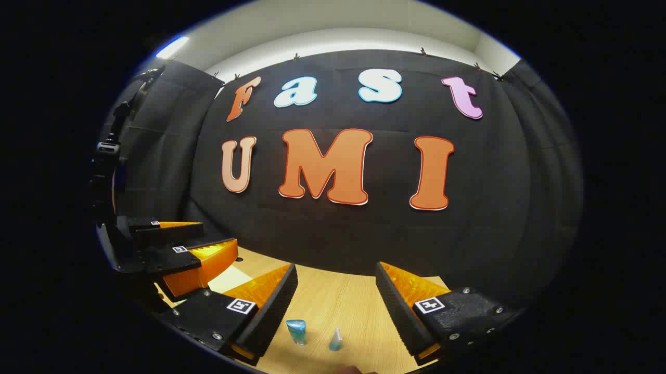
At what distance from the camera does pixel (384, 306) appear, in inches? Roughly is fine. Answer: 18 inches
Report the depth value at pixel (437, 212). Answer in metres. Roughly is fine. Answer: 0.53 metres
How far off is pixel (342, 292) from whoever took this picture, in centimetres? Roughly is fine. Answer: 57 centimetres
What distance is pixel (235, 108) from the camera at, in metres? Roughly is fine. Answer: 0.73 metres
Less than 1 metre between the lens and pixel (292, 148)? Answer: Yes
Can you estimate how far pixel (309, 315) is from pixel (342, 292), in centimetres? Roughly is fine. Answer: 18 centimetres
